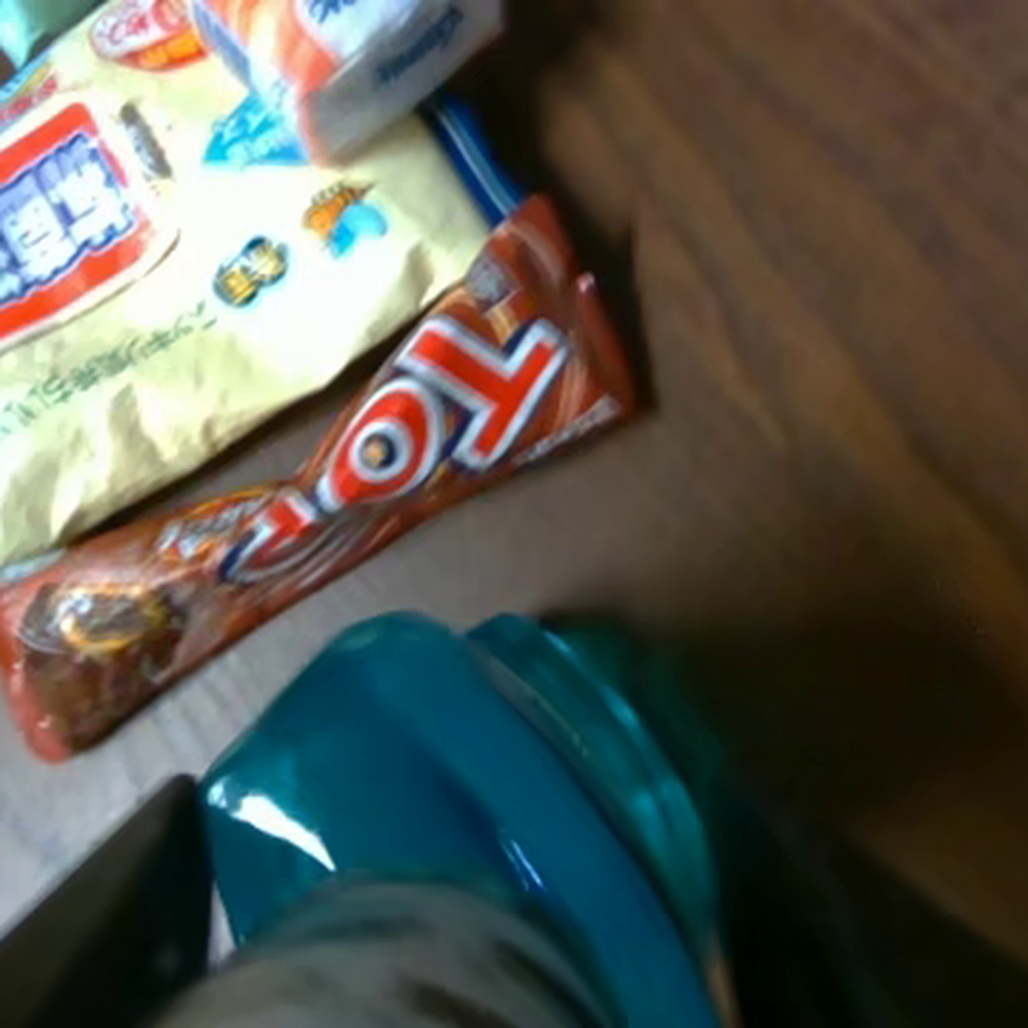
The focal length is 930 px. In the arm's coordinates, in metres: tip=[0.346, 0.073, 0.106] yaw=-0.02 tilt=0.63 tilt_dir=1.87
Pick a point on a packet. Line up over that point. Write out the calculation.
Packet: at (98, 281)
Going straight down, the gripper lands at: (551, 749)
Offset right in the image: about -0.100 m
Offset up in the image: about 0.105 m
Image right, in the arm's axes = (cos(yaw), sin(yaw)) = (cos(-0.02), sin(-0.02)) = (1.000, -0.020)
Image up, in the arm's axes = (-sin(yaw), cos(yaw)) = (0.020, 1.000)
Move = offset right * image right + offset up * image up = -0.100 * (1.000, -0.020) + 0.105 * (0.020, 1.000) = (-0.098, 0.107) m
New position = tip + move = (0.346, 0.073) + (-0.098, 0.107) = (0.248, 0.180) m
Length of the move = sqrt((-0.098)^2 + 0.107^2) = 0.145 m
Lined up before moving (within 0.02 m)? 0.145 >= 0.02, so no
